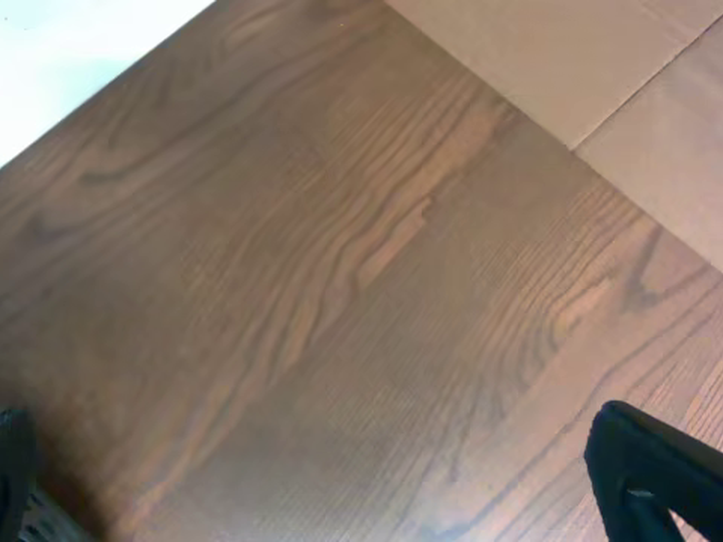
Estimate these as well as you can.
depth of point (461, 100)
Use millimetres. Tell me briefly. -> Around 556 mm.
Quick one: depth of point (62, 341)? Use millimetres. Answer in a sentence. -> Its depth is about 436 mm.
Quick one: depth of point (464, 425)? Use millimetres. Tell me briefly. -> Depth: 468 mm.
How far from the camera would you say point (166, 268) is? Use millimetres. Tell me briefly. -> Approximately 466 mm.
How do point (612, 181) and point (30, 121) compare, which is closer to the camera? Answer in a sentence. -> That's point (30, 121).
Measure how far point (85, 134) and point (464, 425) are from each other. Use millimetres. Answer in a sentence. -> It's about 483 mm.
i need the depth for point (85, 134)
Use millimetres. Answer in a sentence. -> Point (85, 134) sits about 489 mm away.
